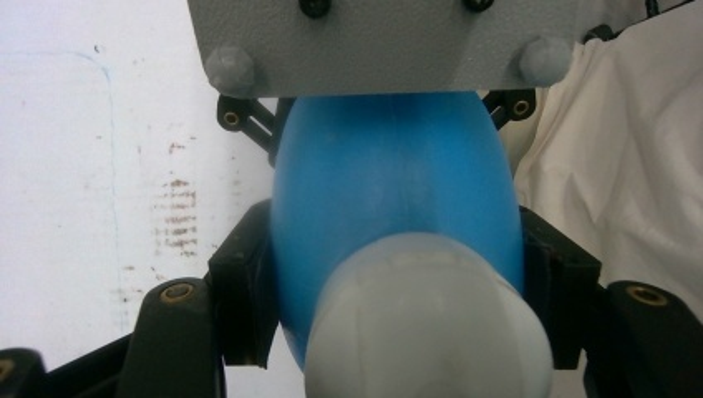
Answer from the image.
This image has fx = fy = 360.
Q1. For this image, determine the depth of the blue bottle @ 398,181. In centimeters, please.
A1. It's 7 centimeters away.

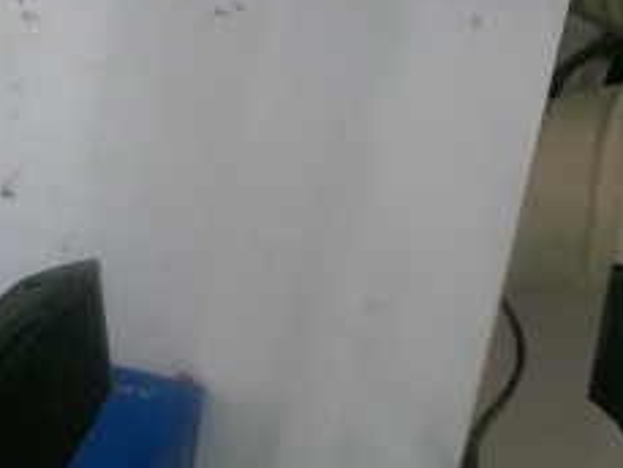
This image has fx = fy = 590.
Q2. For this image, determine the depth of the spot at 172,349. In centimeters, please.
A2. It's 31 centimeters away.

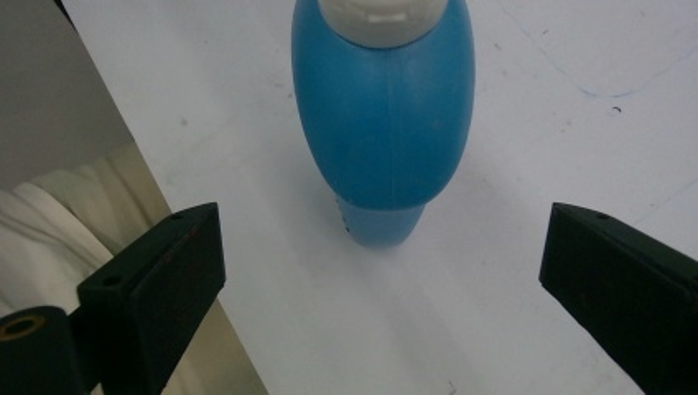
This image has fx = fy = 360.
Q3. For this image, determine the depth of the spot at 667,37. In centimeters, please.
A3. It's 28 centimeters away.

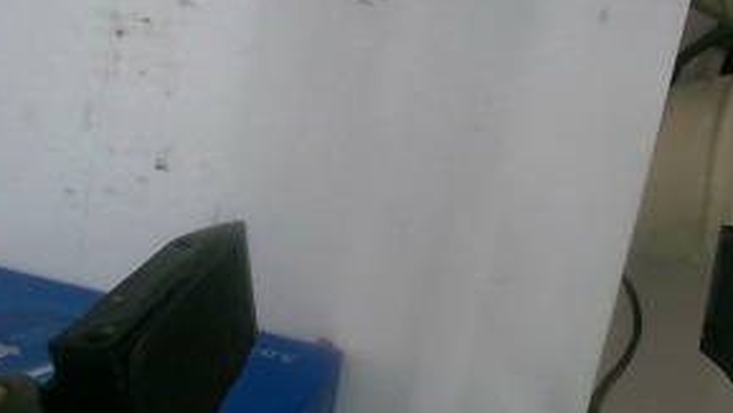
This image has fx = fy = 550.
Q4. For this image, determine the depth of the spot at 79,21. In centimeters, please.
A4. It's 32 centimeters away.

